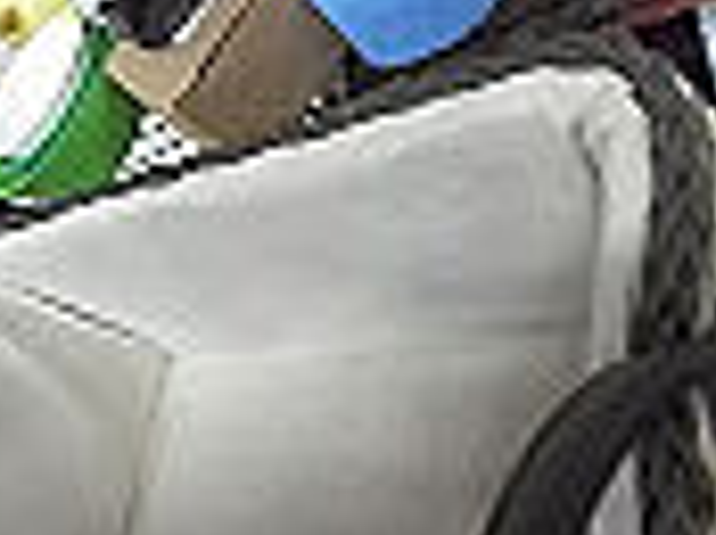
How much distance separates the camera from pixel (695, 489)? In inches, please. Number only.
5.6

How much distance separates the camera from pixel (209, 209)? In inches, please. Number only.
11.0

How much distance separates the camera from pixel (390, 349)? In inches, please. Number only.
13.4

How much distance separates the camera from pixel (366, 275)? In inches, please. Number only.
11.7

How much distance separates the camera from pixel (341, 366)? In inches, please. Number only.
13.9

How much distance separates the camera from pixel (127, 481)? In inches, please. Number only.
15.7

